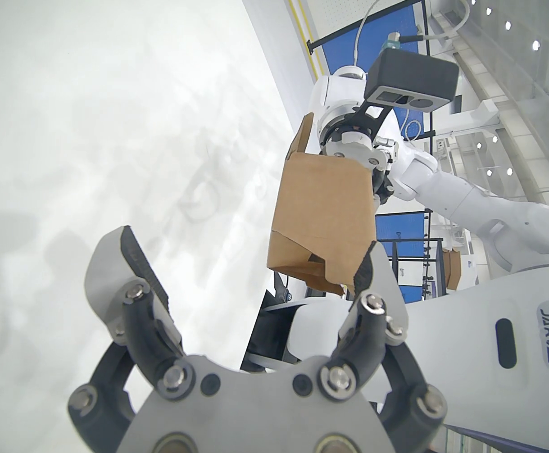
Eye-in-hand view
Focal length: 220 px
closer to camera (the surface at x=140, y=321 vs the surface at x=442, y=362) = The surface at x=140, y=321
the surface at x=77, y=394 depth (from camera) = 5.5 cm
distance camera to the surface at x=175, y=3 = 30.0 cm
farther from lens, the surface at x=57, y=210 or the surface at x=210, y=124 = The surface at x=210, y=124
